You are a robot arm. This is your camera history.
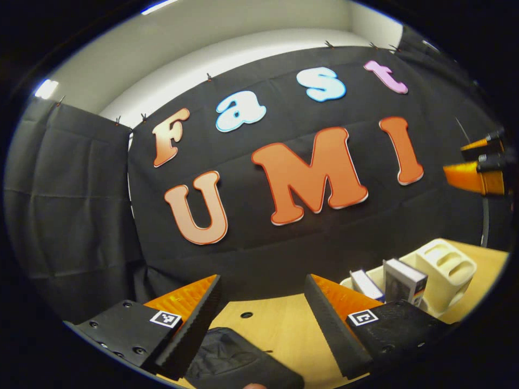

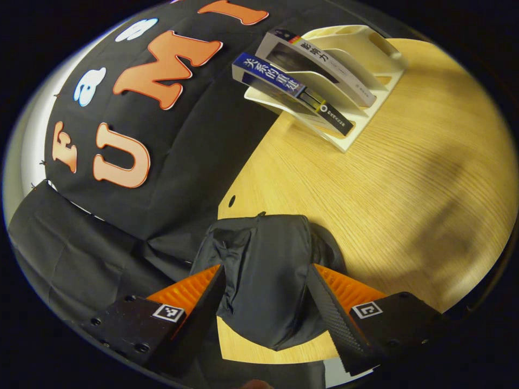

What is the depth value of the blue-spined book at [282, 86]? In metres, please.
0.246
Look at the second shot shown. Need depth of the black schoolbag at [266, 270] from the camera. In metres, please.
0.267
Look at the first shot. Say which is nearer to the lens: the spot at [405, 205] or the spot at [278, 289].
spot at [405, 205]
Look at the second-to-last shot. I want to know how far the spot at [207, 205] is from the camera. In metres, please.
0.743
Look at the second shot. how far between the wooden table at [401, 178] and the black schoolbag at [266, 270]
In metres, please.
0.265
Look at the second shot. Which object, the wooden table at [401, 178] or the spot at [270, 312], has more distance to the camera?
spot at [270, 312]
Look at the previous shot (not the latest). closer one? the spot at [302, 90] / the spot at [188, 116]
spot at [302, 90]
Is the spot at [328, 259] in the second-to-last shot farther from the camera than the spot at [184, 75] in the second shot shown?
Yes.
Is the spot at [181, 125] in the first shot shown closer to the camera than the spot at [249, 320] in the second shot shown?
No.
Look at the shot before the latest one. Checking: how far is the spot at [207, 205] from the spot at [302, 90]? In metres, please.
0.724
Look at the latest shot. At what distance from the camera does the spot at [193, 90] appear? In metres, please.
0.515
